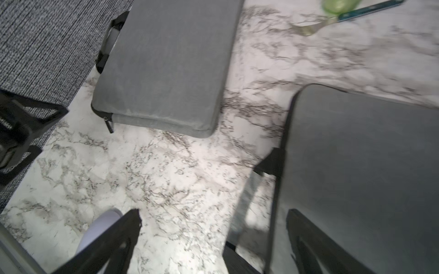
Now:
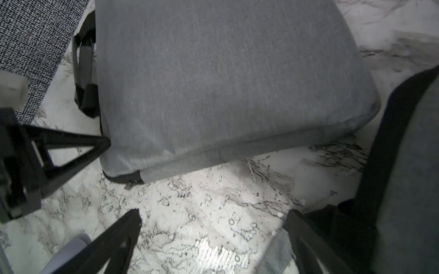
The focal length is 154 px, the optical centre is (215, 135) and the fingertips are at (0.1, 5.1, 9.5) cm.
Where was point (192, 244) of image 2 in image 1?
[201, 193]
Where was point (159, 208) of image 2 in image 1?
[176, 177]
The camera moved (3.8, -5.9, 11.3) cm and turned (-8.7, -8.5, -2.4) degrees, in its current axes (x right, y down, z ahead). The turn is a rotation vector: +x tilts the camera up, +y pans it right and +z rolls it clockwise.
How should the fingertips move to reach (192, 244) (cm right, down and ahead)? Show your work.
Same point in image 1: (201, 193)
Lens distortion: small
Without the rotation = (201, 193) rotated by (8.7, 8.5, 2.4) degrees = (222, 167)
Disparity in y = 167 - 244 = -77 px
Pixels from centre = 167 - 135 = 32 px
Depth = (focal length * move down - pixels from centre * move ahead) / disparity = (154 * (-5.9) - 32 * 11.3) / (-77) = (-908.6 - 361.6) / (-77) = -1270.2 / (-77) = 16.5 cm
Right of the camera: about -2.5 cm
Down from the camera: about 10.9 cm
Offset = (right, down, depth) - fingertips = (-2.5, 10.9, 16.5) - (0.1, 5.1, 9.5) = (-2.6, 5.8, 7.0) cm
Is that point where the fingertips would close? no
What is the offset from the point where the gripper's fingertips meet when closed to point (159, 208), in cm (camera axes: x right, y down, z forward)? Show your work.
Same point in image 1: (176, 177)
Lens distortion: small
Without the rotation = (176, 177) rotated by (8.7, 8.5, 2.4) degrees = (199, 151)
Disparity in y = 151 - 208 = -57 px
Pixels from centre = 151 - 135 = 16 px
Depth = (focal length * move down - pixels from centre * move ahead) / disparity = (154 * (-5.9) - 16 * 11.3) / (-57) = (-908.6 - 180.8) / (-57) = -1089.4 / (-57) = 19.1 cm
Right of the camera: about -6.9 cm
Down from the camera: about 8.5 cm
Offset = (right, down, depth) - fingertips = (-6.9, 8.5, 19.1) - (0.1, 5.1, 9.5) = (-7.0, 3.4, 9.6) cm
Is that point where the fingertips would close? no
